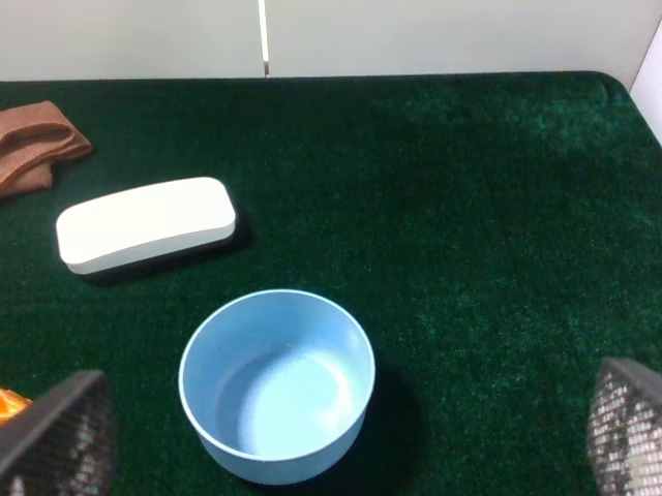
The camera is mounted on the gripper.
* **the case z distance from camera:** 48 centimeters.
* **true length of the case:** 13 centimeters.
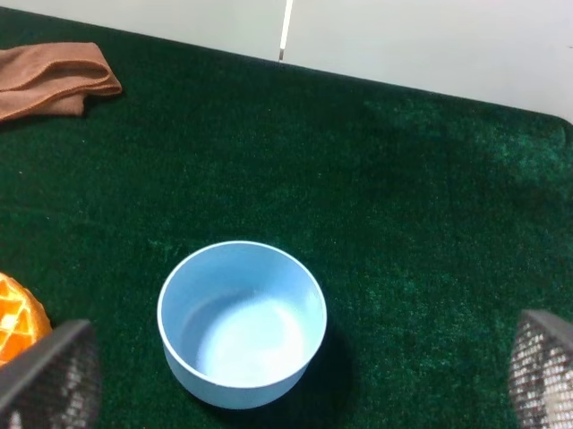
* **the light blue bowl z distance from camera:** 42 centimeters.
